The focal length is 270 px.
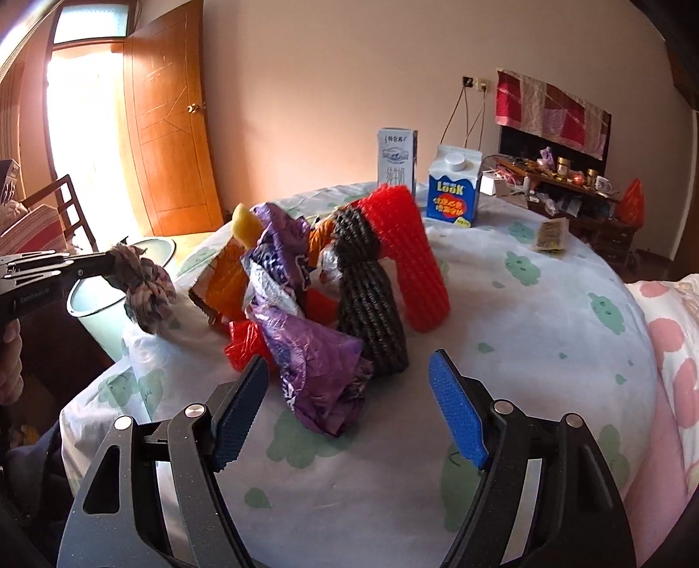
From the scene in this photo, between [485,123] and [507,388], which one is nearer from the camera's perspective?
[507,388]

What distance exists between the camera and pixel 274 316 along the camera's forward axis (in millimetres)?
137

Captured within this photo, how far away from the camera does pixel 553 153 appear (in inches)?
45.58

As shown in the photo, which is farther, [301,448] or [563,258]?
[563,258]

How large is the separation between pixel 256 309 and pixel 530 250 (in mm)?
333

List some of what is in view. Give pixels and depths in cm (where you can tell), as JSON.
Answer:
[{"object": "dark woven-mesh sleeve", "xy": [371, 302]}, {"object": "crumpled purple plastic wrapper", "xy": [315, 363], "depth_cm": 11.9}, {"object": "red foam-net sleeve", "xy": [411, 258]}]

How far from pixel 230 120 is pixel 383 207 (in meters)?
1.87

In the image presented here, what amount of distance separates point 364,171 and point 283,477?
5.741 ft

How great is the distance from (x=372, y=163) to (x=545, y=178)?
1.06 m

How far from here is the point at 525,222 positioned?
1.189 feet

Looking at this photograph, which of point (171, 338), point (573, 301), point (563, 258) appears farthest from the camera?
point (563, 258)

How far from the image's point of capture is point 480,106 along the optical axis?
122.9 cm

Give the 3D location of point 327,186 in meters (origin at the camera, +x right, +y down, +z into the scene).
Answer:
(-0.120, -0.667, 1.722)

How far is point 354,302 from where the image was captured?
161 millimetres

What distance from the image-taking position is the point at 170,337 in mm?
183

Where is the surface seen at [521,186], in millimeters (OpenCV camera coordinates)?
(948, -536, 1155)

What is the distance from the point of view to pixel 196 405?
71 mm

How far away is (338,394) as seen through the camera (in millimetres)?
119
